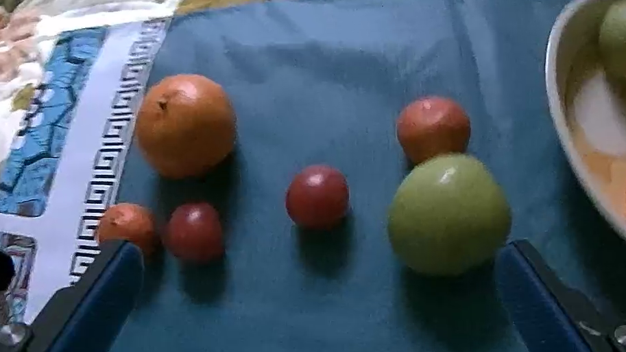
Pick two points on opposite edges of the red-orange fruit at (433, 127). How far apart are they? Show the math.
Real span ≈ 3.7 cm
Opposite edges: (398, 137), (468, 118)
Span in pixels = √((468 − 398)² + (137 − 118)²) = 73 px
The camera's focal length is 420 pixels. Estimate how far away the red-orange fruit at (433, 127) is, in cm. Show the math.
Distance = focal length × real span / span in pixels = 420 × 3.7 / 73 = 21.3 cm
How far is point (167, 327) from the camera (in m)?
0.20
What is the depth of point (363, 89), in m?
0.26
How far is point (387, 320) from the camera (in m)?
0.18
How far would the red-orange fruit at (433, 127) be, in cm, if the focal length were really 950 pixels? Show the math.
Distance = focal length × real span / span in pixels = 950 × 3.7 / 73 = 48.2 cm
